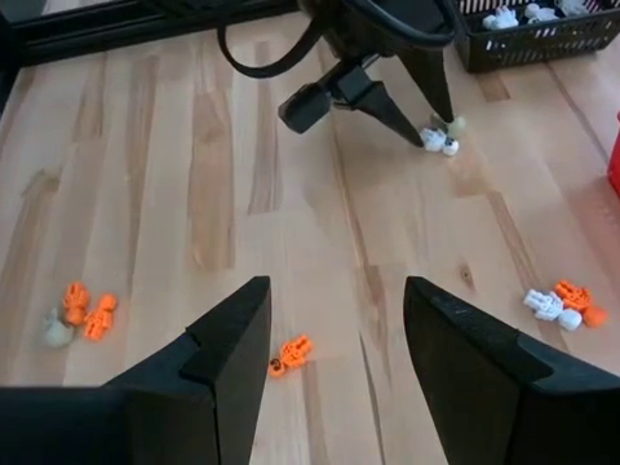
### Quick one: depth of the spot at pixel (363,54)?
30.0 cm from the camera.

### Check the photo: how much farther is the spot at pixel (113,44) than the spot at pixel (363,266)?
About 19.2 cm further away.

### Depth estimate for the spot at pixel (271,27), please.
The camera is 49.3 cm from the spot at pixel (271,27).

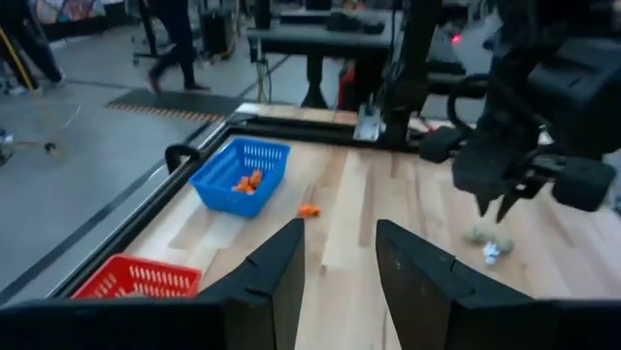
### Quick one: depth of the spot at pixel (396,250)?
8.6 cm from the camera.

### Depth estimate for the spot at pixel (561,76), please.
The camera is 23.6 cm from the spot at pixel (561,76).

